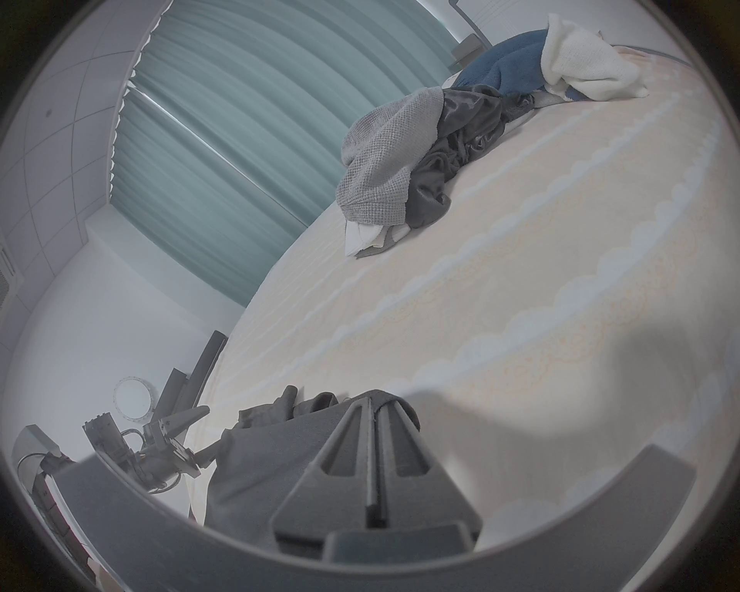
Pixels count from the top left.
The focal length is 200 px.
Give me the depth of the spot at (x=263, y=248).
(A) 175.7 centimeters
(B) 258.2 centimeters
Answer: A
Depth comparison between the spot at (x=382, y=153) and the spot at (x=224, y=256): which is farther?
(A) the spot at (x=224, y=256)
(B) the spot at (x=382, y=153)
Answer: A
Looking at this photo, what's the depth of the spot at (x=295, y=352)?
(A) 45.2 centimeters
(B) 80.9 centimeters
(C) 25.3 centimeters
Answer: C
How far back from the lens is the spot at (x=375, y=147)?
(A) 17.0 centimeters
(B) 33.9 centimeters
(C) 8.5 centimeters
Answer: A
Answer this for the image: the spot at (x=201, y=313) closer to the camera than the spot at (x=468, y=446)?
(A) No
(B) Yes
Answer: A
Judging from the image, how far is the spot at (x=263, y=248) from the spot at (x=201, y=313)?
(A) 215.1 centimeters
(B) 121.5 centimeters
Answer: B
